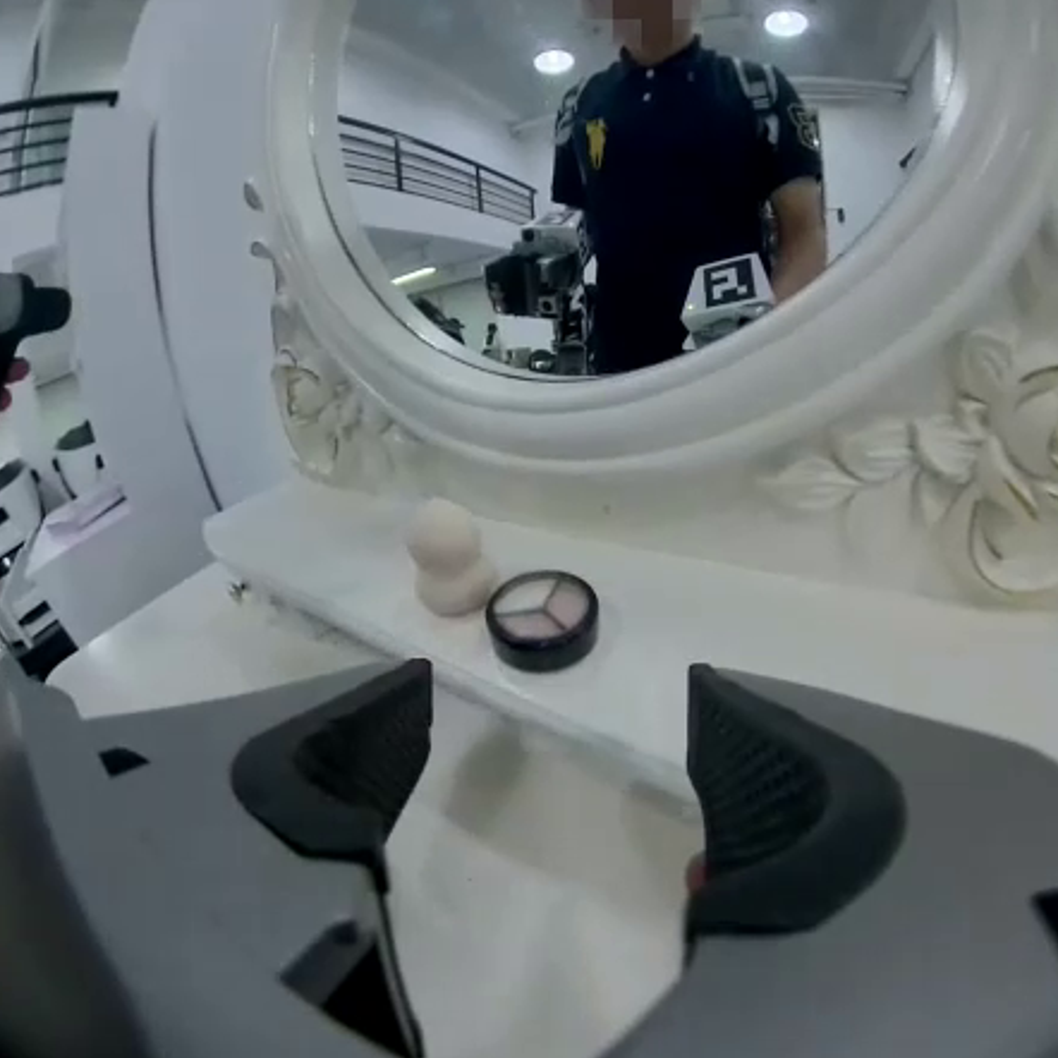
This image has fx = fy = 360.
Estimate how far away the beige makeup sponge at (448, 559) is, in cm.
18.0
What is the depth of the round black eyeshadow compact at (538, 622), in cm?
15.4
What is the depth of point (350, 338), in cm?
23.3
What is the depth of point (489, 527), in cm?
25.9
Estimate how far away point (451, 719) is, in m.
0.213
